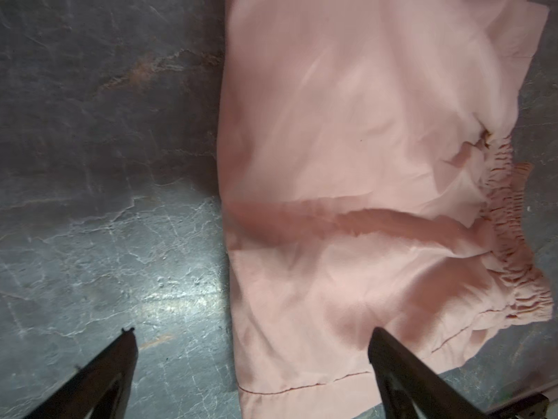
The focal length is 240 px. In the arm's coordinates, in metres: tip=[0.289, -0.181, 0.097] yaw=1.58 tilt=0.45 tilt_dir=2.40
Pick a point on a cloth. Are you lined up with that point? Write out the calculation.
Cloth: at (371, 181)
Where the gripper would land: (214, 263)
Gap right in the picture ≈ 0.091 m
Gap up in the picture ≈ 0.059 m
Picture right, in the arm's axes = (cos(yaw), sin(yaw)) = (cos(1.58), sin(1.58)) = (-0.009, 1.000)
Picture up, in the arm's axes = (-sin(yaw), cos(yaw)) = (-1.000, -0.009)
Move = gap right * picture right + gap up * picture up = 0.091 * (-0.009, 1.000) + 0.059 * (-1.000, -0.009) = (-0.060, 0.090) m
Target = tip + move = (0.289, -0.181) + (-0.060, 0.090) = (0.229, -0.091) m
Length of the move = sqrt((-0.060)^2 + 0.090^2) = 0.108 m
Lined up (within 0.02 m)? 0.108 >= 0.02, so no
